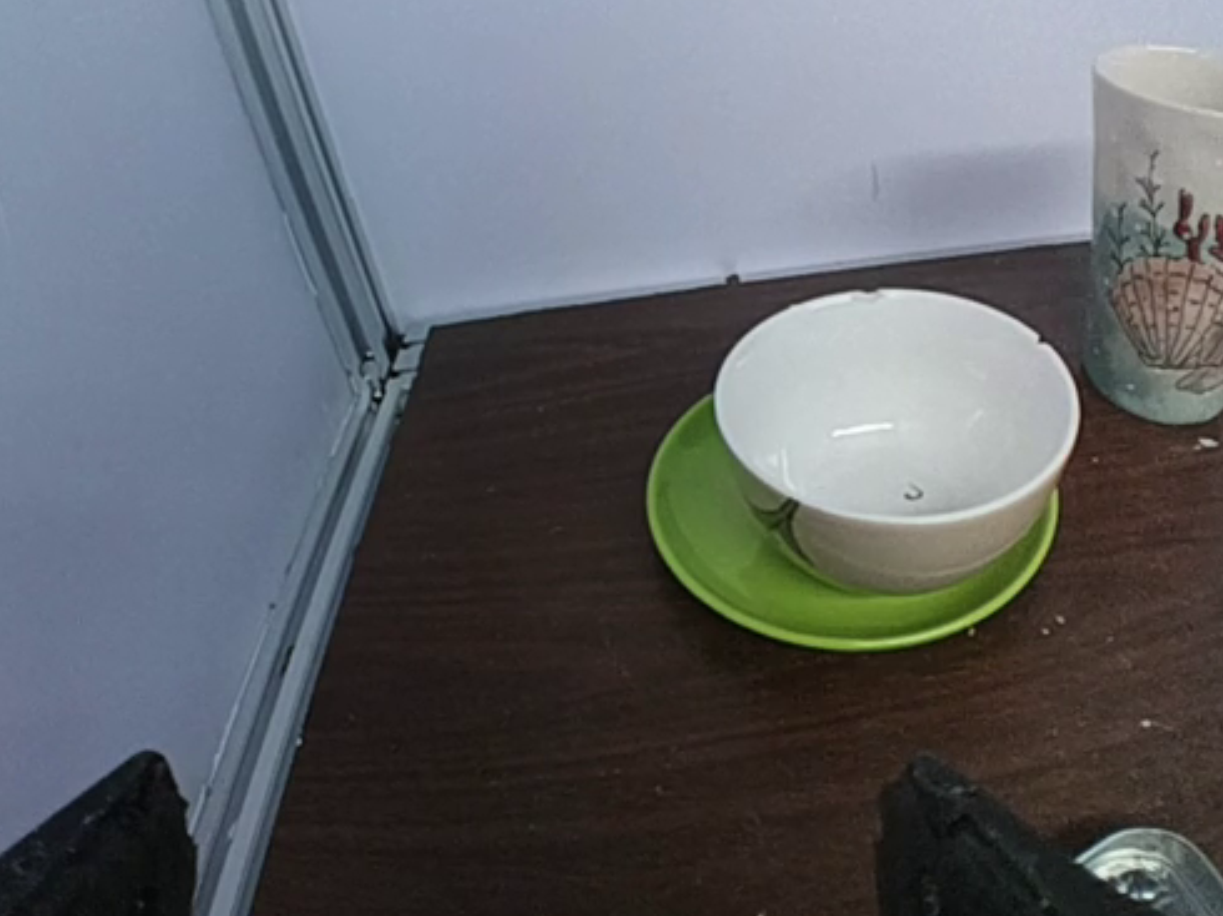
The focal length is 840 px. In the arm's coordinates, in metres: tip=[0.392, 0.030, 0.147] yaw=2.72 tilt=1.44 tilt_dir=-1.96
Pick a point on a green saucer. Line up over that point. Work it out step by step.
Green saucer: at (722, 552)
Spot straight below the gripper: below the image
Gap right in the image ≈ 0.039 m
Gap up in the image ≈ 0.157 m
Image right, in the arm's axes = (cos(yaw), sin(yaw)) = (cos(2.72), sin(2.72)) = (-0.912, 0.409)
Image up, in the arm's axes = (-sin(yaw), cos(yaw)) = (-0.409, -0.912)
Move = gap right × image right + gap up × image up = 0.039 × (-0.912, 0.409) + 0.157 × (-0.409, -0.912) = (-0.100, -0.127) m
New position = tip + move = (0.392, 0.030) + (-0.100, -0.127) = (0.292, -0.097) m
Length of the move = √((-0.100)² + (-0.127)²) = 0.162 m
Lined up before the move (within 0.02 m)? 0.162 ≥ 0.02, so no
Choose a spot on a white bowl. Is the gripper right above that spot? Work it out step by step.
White bowl: at (899, 423)
Spot straight below the gripper: below the image
Gap right in the image ≈ 0.114 m
Gap up in the image ≈ 0.187 m
Image right, in the arm's axes = (cos(yaw), sin(yaw)) = (cos(2.72), sin(2.72)) = (-0.912, 0.409)
Image up, in the arm's axes = (-sin(yaw), cos(yaw)) = (-0.409, -0.912)
Move = gap right × image right + gap up × image up = 0.114 × (-0.912, 0.409) + 0.187 × (-0.409, -0.912) = (-0.180, -0.124) m
New position = tip + move = (0.392, 0.030) + (-0.180, -0.124) = (0.212, -0.094) m
Length of the move = √((-0.180)² + (-0.124)²) = 0.219 m
Lined up (within 0.02 m)? 0.219 ≥ 0.02, so no
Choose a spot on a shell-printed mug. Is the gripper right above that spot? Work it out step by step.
Shell-printed mug: at (1194, 128)
Spot straight below the gripper: below the image
Gap right in the image ≈ 0.227 m
Gap up in the image ≈ 0.176 m
Image right, in the arm's axes = (cos(yaw), sin(yaw)) = (cos(2.72), sin(2.72)) = (-0.912, 0.409)
Image up, in the arm's axes = (-sin(yaw), cos(yaw)) = (-0.409, -0.912)
Move = gap right × image right + gap up × image up = 0.227 × (-0.912, 0.409) + 0.176 × (-0.409, -0.912) = (-0.279, -0.068) m
New position = tip + move = (0.392, 0.030) + (-0.279, -0.068) = (0.113, -0.038) m
Length of the move = √((-0.279)² + (-0.068)²) = 0.287 m
Lined up (within 0.02 m)? 0.287 ≥ 0.02, so no
